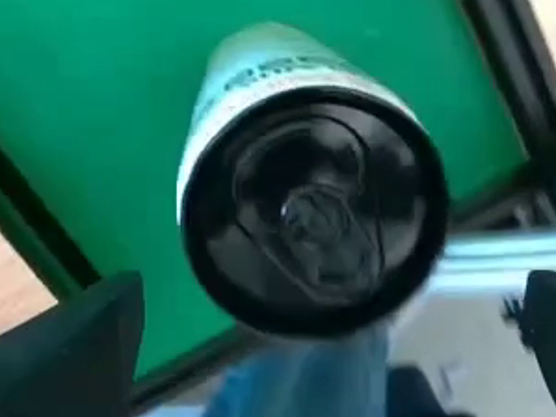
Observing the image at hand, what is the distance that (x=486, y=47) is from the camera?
0.848 feet

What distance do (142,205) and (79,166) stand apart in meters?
0.031

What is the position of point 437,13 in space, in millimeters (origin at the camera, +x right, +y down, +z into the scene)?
(67, -82, 252)

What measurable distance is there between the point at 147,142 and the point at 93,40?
0.149 feet

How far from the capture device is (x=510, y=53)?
0.843 ft

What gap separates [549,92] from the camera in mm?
265

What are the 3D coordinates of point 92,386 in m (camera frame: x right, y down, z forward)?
(-0.023, 0.022, 0.076)

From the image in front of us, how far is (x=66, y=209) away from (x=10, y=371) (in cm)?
20.7

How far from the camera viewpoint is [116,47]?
0.242 m

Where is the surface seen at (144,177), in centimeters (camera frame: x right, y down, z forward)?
(-5.7, -1.3, 25.9)

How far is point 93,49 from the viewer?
9.49 inches

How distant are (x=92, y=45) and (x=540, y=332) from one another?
0.653 feet

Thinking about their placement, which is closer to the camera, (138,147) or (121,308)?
(121,308)

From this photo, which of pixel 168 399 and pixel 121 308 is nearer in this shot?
pixel 121 308

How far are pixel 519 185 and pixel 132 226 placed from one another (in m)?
0.176

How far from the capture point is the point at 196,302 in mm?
283

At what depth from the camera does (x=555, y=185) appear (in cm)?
26.8

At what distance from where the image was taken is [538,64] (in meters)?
0.261

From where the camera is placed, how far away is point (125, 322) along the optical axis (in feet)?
0.288

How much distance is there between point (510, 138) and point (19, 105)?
21.3 centimetres

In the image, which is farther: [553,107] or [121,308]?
[553,107]
